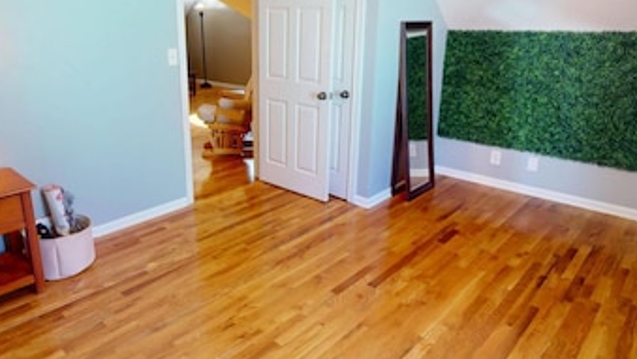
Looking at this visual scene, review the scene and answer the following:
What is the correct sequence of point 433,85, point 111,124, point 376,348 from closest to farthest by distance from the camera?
point 376,348 → point 111,124 → point 433,85

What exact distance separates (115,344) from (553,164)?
3.53 m

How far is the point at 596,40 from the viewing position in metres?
3.51

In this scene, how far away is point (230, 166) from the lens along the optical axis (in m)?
4.61

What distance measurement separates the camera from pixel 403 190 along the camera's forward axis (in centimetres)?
405

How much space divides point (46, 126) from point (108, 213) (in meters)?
0.74

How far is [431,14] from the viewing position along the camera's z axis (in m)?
3.89

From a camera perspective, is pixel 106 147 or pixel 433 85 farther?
pixel 433 85

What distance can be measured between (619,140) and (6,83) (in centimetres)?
415

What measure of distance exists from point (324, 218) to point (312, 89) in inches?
39.4

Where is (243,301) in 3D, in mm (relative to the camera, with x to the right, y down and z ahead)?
(-413, 637, 2464)

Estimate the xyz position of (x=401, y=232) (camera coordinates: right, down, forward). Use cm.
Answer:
(55, 35, 334)

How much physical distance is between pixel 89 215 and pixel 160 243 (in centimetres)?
52

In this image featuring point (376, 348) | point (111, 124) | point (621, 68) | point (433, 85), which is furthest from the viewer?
point (433, 85)

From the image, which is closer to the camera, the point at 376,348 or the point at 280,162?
the point at 376,348

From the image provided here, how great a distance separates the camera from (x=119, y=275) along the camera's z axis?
2620mm

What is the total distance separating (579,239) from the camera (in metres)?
3.36

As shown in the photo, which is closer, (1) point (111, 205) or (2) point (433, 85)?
(1) point (111, 205)

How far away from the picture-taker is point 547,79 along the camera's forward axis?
12.6 ft

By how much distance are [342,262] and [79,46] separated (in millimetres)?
2091

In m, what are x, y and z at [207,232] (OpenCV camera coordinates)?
(-0.79, 0.36, 3.19)

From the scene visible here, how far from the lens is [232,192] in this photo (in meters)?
3.92

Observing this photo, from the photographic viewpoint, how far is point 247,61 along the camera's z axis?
28.6ft
